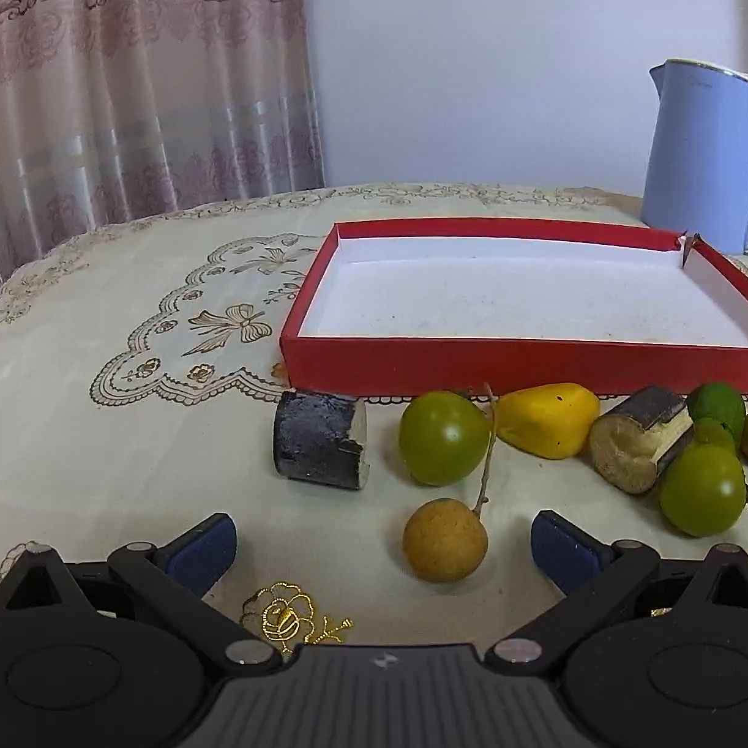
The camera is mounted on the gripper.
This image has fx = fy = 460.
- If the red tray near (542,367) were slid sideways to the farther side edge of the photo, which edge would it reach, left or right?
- Left
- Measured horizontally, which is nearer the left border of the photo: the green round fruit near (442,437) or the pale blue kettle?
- The green round fruit
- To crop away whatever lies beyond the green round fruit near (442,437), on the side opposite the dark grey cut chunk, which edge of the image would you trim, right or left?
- Right
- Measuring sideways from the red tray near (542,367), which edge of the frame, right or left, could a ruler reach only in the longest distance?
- Left
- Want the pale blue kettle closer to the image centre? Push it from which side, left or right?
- Right
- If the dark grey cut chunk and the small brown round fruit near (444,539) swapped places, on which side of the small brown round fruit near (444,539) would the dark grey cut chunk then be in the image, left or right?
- Right
